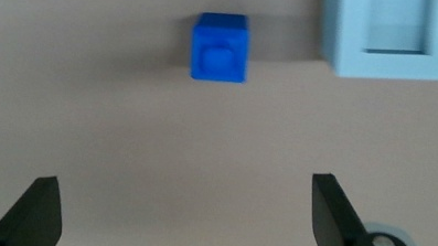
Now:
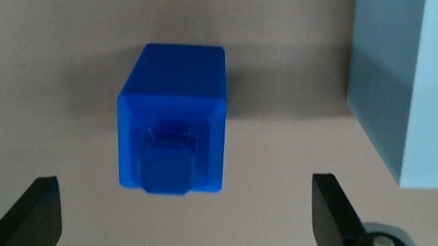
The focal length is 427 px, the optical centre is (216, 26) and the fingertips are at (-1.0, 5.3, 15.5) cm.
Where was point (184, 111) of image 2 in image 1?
[226, 36]
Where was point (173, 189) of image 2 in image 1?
[220, 72]
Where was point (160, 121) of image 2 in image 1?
[214, 41]
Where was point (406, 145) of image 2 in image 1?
[339, 54]
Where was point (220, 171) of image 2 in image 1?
[244, 69]
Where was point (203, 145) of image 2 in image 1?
[236, 54]
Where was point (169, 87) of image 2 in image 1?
[218, 26]
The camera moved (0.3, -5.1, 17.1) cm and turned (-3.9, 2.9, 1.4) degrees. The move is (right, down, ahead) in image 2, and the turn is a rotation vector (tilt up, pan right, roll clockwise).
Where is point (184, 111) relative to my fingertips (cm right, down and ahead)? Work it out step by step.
Match in image 1: (226, 36)
Lens distortion: small
With the camera's turn undone = (226, 36) rotated by (3.9, -2.9, -1.4) degrees = (204, 7)
Disparity in y = 7 - 111 = -104 px
Pixels from centre = 7 - 26 = -19 px
Depth = (focal length * move down - pixels from centre * move ahead) / disparity = (427 * (-5.1) - (-19) * 17.1) / (-104) = (-2177.7 - (-324.9)) / (-104) = -1852.8 / (-104) = 17.8 cm
Right of the camera = (x - centre x) * depth / focal length = (184 - 216) * 17.8 / 427 = -1.3 cm
Down from the camera = (y - centre y) * depth / focal length = (111 - 26) * 17.8 / 427 = 3.5 cm
From the fingertips = (right, down, depth) - fingertips = (-1.3, 3.5, 17.8) - (-1.0, 5.3, 15.5) = (-0.3, -1.8, 2.3) cm
If I closed now, would that point be between the fingertips? no
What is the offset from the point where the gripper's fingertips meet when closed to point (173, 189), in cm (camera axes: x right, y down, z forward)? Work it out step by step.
Match in image 1: (220, 72)
Lens distortion: small
With the camera's turn undone = (220, 72) rotated by (3.9, -2.9, -1.4) degrees = (199, 43)
Disparity in y = 43 - 189 = -146 px
Pixels from centre = 43 - 26 = 17 px
Depth = (focal length * move down - pixels from centre * move ahead) / disparity = (427 * (-5.1) - 17 * 17.1) / (-146) = (-2177.7 - 290.7) / (-146) = -2468.4 / (-146) = 16.9 cm
Right of the camera = (x - centre x) * depth / focal length = (173 - 216) * 16.9 / 427 = -1.7 cm
Down from the camera = (y - centre y) * depth / focal length = (189 - 26) * 16.9 / 427 = 6.5 cm
From the fingertips = (right, down, depth) - fingertips = (-1.7, 6.5, 16.9) - (-1.0, 5.3, 15.5) = (-0.7, 1.2, 1.4) cm
If I closed now, would that point be between the fingertips? maybe
